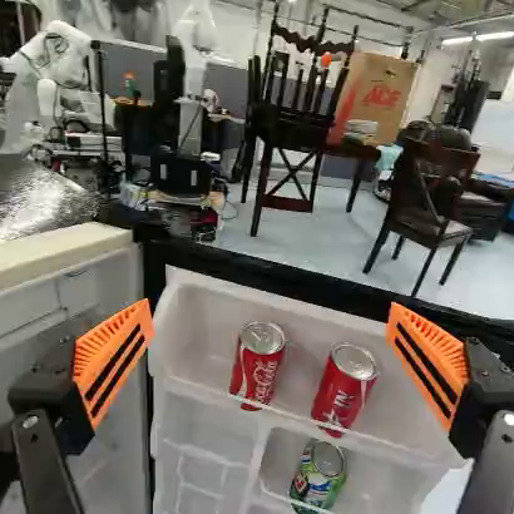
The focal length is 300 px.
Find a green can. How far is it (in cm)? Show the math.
Position in the image: (319, 479)
Edges: (296, 473), (339, 490)
Size in the image = √((339 − 296)² + (490 − 473)²) = 46 px
True size ≈ 6.2 cm
Depth = focal length × true size / size in the image = 300 × 6.2 / 46 = 40.4 cm
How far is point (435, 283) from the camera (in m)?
2.124
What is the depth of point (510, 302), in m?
2.069
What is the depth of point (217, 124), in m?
2.688
